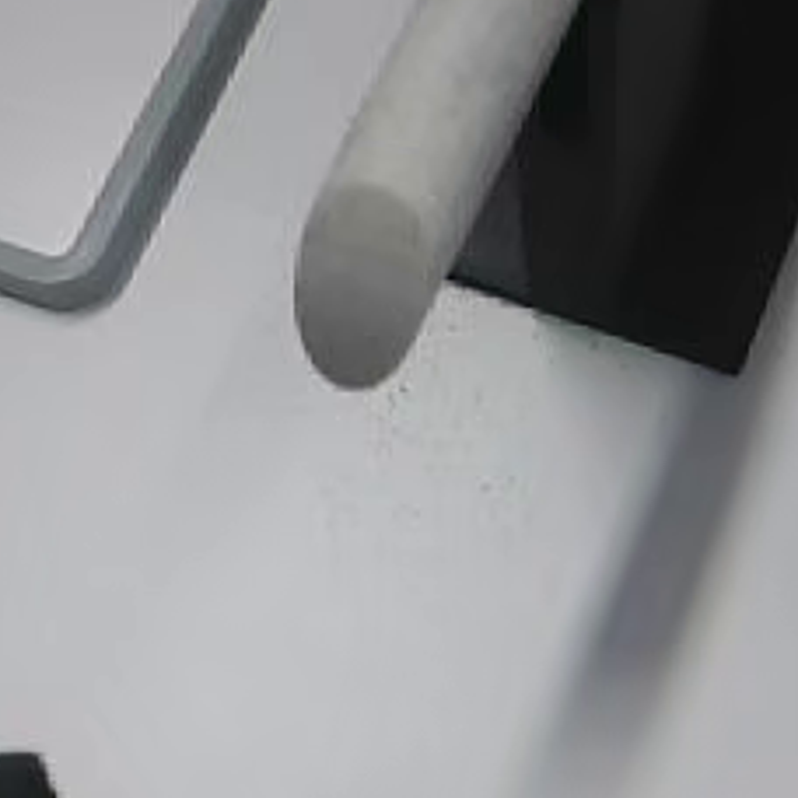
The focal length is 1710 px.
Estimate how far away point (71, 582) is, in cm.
35.9
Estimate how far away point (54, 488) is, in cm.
36.5
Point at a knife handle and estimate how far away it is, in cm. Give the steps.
Location: (463, 68)
Edge pixels: (406, 16), (541, 82)
Apparent size = sqrt((541 - 406)**2 + (82 - 16)**2) = 150 px
Real size ~ 2.0 cm
Depth = focal length * real size / apparent size = 1710 * 2.0 / 150 = 22.8 cm
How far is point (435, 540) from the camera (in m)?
0.359
